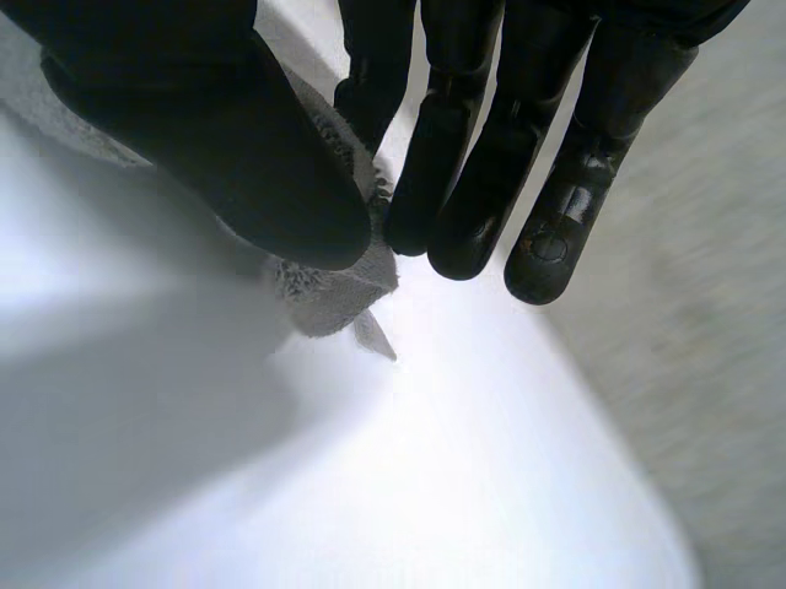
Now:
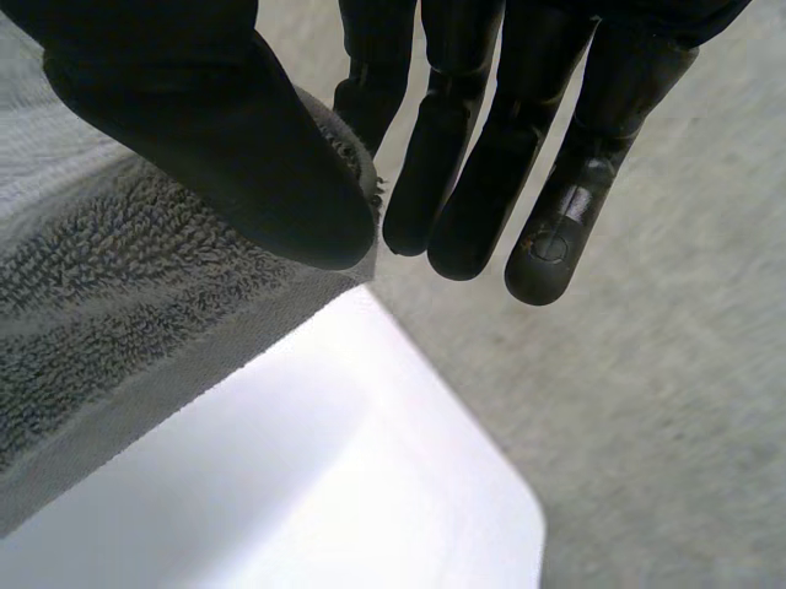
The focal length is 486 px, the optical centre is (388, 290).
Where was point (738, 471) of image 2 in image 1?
out of view
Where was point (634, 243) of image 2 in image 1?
out of view
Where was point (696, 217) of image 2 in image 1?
out of view
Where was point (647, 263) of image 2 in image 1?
out of view
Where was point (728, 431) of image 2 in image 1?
out of view
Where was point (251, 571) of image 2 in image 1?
out of view
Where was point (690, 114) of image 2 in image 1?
out of view
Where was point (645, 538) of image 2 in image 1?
out of view
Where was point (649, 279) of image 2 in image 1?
out of view
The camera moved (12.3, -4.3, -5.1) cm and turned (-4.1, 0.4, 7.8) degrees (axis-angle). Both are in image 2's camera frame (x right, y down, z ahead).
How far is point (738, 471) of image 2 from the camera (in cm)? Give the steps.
In image 1: out of view, so can't triangulate
Depth by eye ~ 59.0 cm
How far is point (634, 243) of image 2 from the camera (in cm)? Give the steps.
In image 1: out of view, so can't triangulate
Depth by eye ~ 57.8 cm
